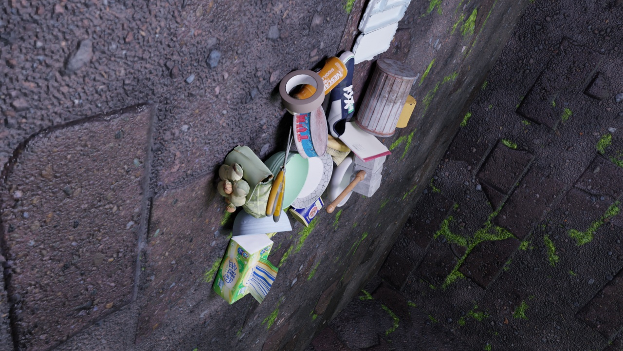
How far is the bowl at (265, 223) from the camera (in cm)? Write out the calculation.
Opposite edges: (232, 226), (290, 222)
Real span: about 14.5 cm
Span in pixels = sqrt((290 - 232)^2 + (226 - 222)^2) = 58 px
Focal length: about 450 px
Distance from the camera = focal length * real span / span in pixels = 450 * 14.5 / 58 = 112.5 cm
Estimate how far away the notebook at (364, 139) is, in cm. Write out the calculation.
Opposite edges: (346, 122), (384, 156)
Real span: about 15.0 cm
Span in pixels = sqrt((384 - 346)^2 + (156 - 122)^2) = 51 px
Distance from the camera = focal length * real span / span in pixels = 450 * 15.0 / 51 = 132.4 cm
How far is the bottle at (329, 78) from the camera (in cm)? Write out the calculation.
Opposite edges: (338, 57), (298, 99)
Real span: about 13.2 cm
Span in pixels = sqrt((338 - 298)^2 + (99 - 57)^2) = 58 px
Distance from the camera = focal length * real span / span in pixels = 450 * 13.2 / 58 = 102.4 cm
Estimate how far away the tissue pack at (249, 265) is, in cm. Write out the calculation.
Opposite edges: (258, 234), (259, 303)
Real span: about 18.9 cm
Span in pixels = sqrt((259 - 258)^2 + (303 - 234)^2) = 69 px
Distance from the camera = focal length * real span / span in pixels = 450 * 18.9 / 69 = 123.3 cm
